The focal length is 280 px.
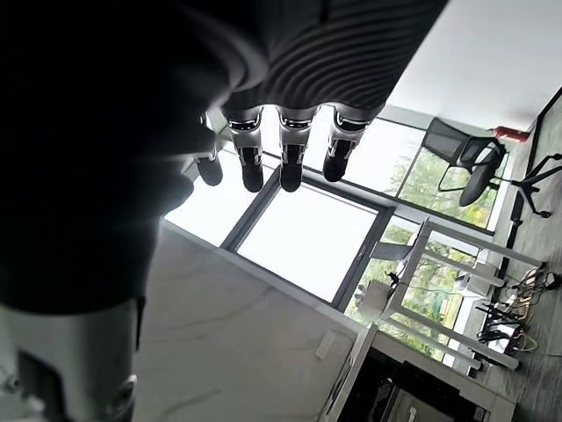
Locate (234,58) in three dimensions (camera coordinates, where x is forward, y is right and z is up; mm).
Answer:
(52, -6, 32)

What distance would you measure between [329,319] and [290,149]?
1878 millimetres

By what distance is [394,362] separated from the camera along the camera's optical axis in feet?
4.54

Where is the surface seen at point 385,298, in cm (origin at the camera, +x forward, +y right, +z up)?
(171.8, 75.5, -44.7)

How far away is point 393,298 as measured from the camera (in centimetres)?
157.6

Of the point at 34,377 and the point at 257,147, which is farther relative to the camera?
the point at 257,147

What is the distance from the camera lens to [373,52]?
0.210 feet

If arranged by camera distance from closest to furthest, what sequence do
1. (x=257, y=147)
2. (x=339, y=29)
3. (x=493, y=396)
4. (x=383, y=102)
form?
(x=339, y=29)
(x=383, y=102)
(x=257, y=147)
(x=493, y=396)

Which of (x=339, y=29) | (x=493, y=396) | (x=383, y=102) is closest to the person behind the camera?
(x=339, y=29)

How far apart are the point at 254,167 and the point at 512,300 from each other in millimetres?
2262

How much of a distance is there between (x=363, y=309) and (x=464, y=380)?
0.64 m

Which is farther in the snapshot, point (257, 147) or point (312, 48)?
point (257, 147)

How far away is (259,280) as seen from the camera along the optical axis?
6.806ft

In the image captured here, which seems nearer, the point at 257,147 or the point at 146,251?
the point at 146,251

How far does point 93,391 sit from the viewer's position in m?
0.06

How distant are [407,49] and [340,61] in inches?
0.70

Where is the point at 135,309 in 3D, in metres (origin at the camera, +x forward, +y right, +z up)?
(0.063, -0.029, -0.018)

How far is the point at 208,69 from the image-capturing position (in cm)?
5.2

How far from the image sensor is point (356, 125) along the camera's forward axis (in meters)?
0.12

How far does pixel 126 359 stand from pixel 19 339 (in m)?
0.02

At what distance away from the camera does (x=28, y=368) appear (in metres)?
0.06

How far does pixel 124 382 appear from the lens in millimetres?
63

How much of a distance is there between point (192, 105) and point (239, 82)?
1.2 cm
